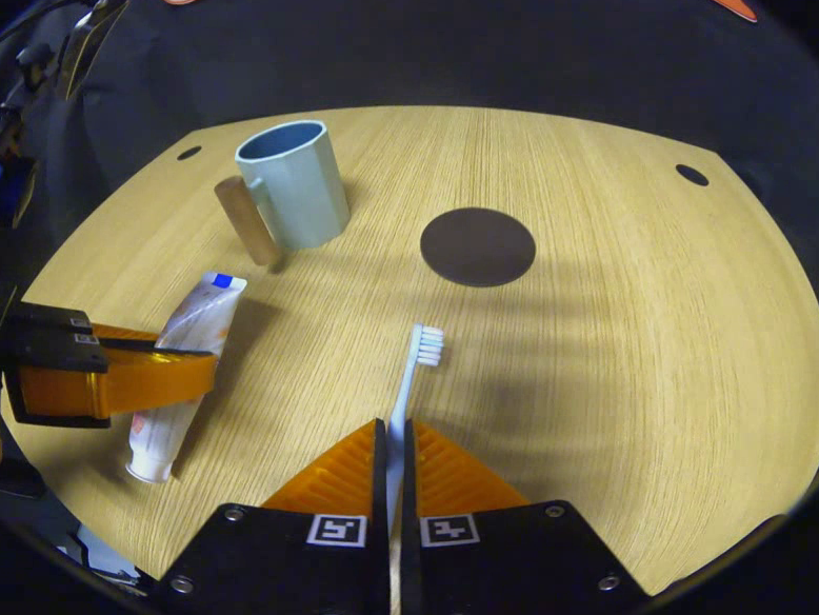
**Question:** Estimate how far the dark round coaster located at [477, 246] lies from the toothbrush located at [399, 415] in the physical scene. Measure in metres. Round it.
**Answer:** 0.16 m

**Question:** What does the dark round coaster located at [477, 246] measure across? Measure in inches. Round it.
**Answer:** 4 in

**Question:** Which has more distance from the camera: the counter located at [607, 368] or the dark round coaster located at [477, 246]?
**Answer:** the dark round coaster

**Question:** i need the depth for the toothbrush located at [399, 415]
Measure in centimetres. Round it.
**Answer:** 15 cm

